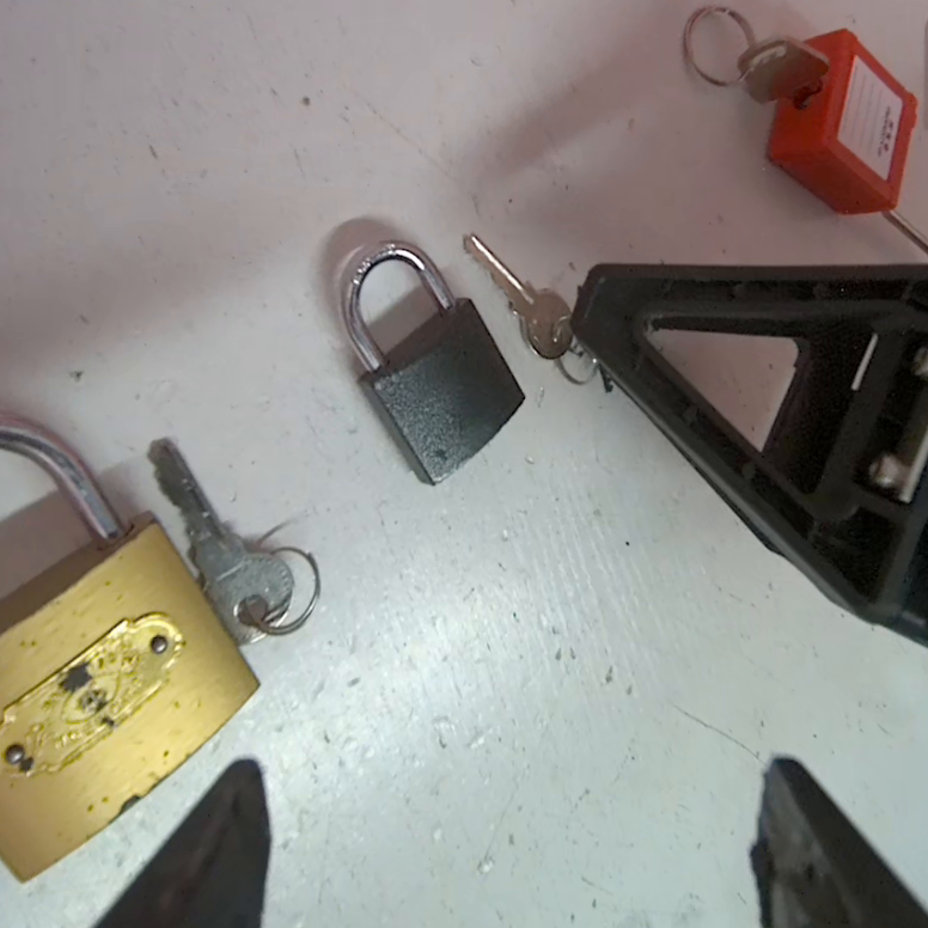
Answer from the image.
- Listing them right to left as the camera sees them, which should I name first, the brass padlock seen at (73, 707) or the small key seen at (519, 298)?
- the small key
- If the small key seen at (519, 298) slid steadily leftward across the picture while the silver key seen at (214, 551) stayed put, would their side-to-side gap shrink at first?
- yes
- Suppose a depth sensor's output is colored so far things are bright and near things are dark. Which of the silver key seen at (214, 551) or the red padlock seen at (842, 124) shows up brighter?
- the red padlock
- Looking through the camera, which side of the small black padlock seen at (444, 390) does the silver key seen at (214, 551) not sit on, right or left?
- right
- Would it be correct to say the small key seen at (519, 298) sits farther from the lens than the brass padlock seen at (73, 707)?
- yes
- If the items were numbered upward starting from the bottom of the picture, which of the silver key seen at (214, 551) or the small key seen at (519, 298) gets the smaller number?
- the silver key
